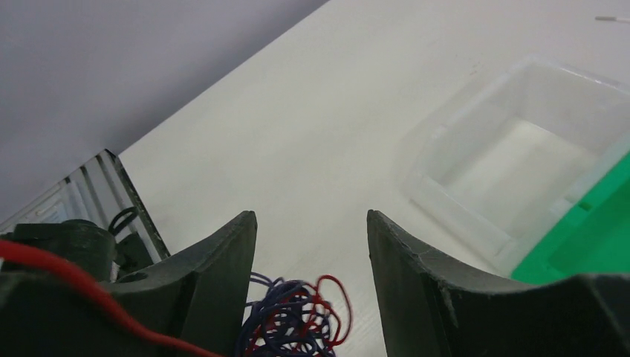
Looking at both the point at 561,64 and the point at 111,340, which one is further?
the point at 561,64

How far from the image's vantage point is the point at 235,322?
0.11 meters

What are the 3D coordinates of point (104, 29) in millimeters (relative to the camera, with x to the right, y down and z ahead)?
(-303, -218, 461)

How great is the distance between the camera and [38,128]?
478 mm

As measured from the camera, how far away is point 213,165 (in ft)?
1.50

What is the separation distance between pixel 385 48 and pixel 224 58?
29.5 cm

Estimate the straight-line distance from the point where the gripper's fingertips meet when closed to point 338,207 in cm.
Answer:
22.1

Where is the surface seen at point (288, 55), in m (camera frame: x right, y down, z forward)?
(-0.043, -0.213, 0.551)

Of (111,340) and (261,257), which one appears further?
(261,257)

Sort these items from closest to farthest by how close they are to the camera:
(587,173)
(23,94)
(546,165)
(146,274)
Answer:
(146,274)
(587,173)
(546,165)
(23,94)

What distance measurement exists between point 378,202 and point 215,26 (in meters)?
0.43

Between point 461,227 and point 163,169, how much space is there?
0.41 metres

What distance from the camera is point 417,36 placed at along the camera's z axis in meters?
0.49

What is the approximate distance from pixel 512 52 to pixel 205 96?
0.47m

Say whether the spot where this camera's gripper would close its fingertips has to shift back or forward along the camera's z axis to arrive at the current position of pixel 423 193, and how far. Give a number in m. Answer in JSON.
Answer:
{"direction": "forward", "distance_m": 0.159}

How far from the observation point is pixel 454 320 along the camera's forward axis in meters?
0.06

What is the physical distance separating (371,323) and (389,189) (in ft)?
0.47

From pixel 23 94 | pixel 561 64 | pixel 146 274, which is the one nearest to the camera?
pixel 146 274

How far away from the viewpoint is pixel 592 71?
0.38m

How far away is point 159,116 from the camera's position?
1.902 feet

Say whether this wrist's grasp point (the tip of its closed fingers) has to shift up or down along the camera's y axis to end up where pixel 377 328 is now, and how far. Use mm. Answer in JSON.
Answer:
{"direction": "down", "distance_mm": 117}

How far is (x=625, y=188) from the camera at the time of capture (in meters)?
0.29

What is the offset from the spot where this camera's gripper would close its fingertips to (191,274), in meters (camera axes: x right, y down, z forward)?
(-0.027, 0.006, -0.073)

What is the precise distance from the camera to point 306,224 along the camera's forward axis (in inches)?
14.43

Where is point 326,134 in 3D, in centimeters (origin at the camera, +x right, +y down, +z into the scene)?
(1.8, -6.0, 43.1)

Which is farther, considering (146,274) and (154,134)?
(154,134)

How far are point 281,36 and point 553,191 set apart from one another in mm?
490
